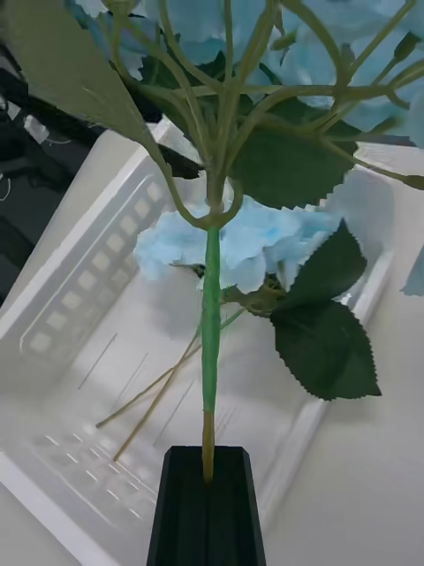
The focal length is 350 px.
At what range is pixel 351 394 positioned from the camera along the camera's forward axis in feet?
1.021

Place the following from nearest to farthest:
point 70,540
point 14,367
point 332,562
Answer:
1. point 70,540
2. point 332,562
3. point 14,367

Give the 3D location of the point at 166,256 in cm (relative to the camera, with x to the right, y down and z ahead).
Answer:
(-4.2, -2.5, 33.2)

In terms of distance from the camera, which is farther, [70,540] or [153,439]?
[153,439]

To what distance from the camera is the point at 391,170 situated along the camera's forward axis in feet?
1.417

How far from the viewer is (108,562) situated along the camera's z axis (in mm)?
229

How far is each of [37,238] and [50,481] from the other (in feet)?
1.129

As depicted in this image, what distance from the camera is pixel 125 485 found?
31.8cm

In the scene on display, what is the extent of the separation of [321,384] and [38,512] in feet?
0.798

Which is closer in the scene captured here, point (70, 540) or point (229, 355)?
point (70, 540)

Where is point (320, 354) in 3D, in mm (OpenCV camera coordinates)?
(99, 64, 311)

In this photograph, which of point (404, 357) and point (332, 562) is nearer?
point (332, 562)

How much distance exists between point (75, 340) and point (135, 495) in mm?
171

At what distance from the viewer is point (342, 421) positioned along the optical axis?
1.077 feet

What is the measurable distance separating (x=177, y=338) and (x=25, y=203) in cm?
34.7

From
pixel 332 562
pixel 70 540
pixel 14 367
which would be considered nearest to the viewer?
pixel 70 540

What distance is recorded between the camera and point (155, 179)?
394 mm

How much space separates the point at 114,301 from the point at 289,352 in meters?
0.218

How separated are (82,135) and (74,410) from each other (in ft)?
1.387

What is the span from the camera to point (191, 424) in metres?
0.346

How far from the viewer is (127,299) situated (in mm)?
418

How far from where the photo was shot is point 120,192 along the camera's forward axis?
35.9cm

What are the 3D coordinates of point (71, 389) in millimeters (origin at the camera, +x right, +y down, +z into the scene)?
(-155, 119, 384)
